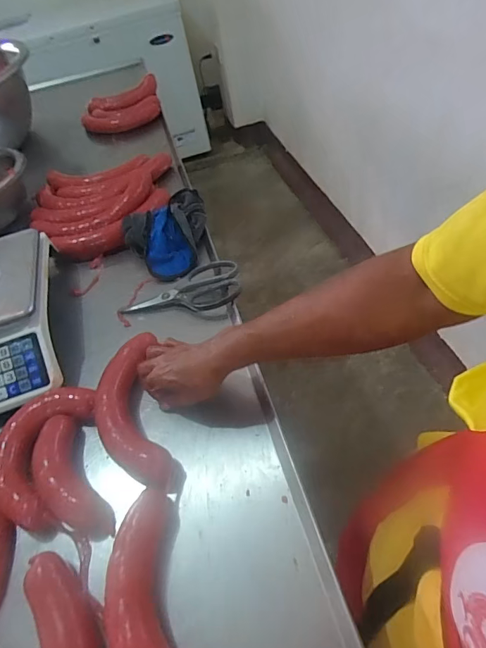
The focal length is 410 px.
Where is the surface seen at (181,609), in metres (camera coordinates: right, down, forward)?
(-0.059, 0.274, 0.391)

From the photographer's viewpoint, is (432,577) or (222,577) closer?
(432,577)

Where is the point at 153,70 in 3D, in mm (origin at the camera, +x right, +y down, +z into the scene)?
(-490, -1393, 2243)

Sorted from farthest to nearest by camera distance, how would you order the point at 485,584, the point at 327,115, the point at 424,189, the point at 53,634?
the point at 327,115
the point at 424,189
the point at 53,634
the point at 485,584

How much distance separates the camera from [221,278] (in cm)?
65.9

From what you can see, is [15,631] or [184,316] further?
[184,316]

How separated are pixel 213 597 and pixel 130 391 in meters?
0.258

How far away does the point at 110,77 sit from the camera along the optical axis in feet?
5.192

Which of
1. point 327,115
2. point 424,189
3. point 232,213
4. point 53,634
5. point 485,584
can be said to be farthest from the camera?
point 232,213

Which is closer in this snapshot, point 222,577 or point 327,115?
point 222,577

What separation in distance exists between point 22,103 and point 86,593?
3.672 ft

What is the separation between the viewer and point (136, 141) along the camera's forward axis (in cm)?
122.7

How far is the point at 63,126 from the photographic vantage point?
1.121 meters

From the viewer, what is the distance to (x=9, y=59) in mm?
1284

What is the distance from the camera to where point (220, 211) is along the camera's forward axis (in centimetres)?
210.1

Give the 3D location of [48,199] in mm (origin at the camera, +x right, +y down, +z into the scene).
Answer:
(-392, -251, 824)

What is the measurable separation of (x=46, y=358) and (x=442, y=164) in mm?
997

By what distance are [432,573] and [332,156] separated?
1412 mm

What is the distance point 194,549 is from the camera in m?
0.424

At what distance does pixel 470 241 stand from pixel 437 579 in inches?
10.46

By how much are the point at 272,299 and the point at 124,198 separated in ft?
3.394

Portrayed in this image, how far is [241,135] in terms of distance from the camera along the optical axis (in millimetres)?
2714

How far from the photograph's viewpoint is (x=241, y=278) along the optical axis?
1.849m
